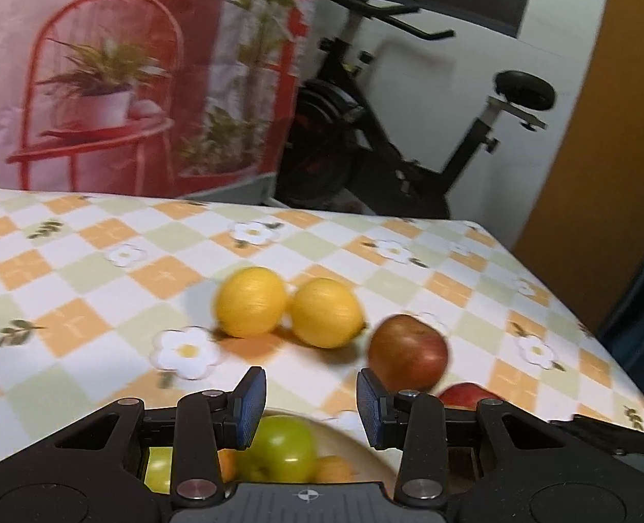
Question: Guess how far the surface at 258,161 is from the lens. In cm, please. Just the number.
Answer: 131.6

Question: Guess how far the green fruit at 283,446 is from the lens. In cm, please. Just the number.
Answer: 18.6

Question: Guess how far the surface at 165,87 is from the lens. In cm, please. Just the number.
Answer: 85.7

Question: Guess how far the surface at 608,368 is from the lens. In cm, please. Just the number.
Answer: 38.1

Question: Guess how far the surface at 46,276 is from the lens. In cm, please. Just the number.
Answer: 30.5

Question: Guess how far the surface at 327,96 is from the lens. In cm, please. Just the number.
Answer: 131.1

